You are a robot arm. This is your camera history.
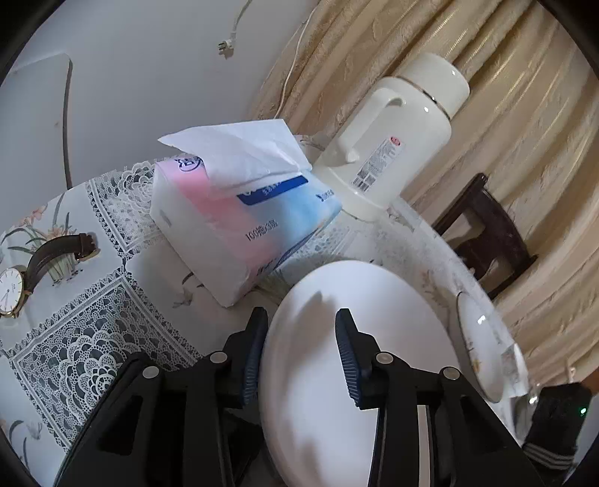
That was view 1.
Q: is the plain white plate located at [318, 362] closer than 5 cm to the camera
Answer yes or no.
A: no
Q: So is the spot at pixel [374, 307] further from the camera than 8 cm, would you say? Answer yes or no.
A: yes
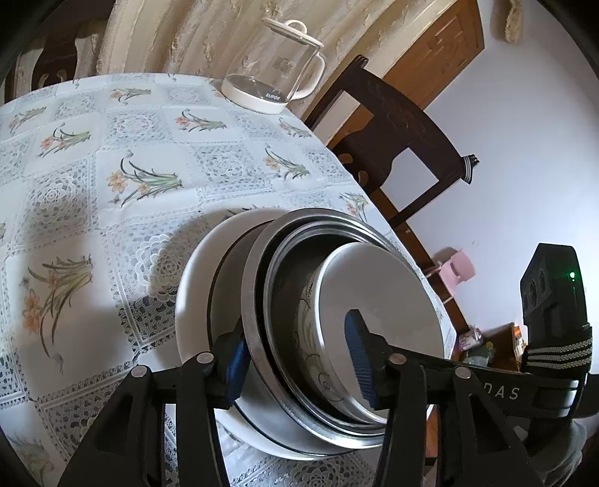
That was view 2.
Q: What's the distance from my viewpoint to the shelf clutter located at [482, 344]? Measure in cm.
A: 165.2 cm.
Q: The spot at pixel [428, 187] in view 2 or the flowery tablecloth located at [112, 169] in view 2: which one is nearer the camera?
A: The flowery tablecloth located at [112, 169] in view 2 is nearer.
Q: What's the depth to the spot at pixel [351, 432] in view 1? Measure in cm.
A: It's about 10.8 cm away.
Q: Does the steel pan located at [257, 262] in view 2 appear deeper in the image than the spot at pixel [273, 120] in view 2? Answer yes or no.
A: no
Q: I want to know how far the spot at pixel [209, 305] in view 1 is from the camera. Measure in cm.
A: 12.6 cm, roughly.
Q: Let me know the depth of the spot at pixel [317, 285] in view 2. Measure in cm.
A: I'd say 10.7 cm.
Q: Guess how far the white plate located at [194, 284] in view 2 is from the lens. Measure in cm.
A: Estimated at 12.6 cm.
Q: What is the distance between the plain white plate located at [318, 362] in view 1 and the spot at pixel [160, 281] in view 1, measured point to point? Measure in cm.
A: Just about 10.3 cm.
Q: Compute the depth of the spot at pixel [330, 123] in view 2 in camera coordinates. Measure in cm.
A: 100.0 cm or so.
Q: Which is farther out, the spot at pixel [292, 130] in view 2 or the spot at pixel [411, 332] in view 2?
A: My answer is the spot at pixel [292, 130] in view 2.
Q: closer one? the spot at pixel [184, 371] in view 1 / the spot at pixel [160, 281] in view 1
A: That's the spot at pixel [184, 371] in view 1.
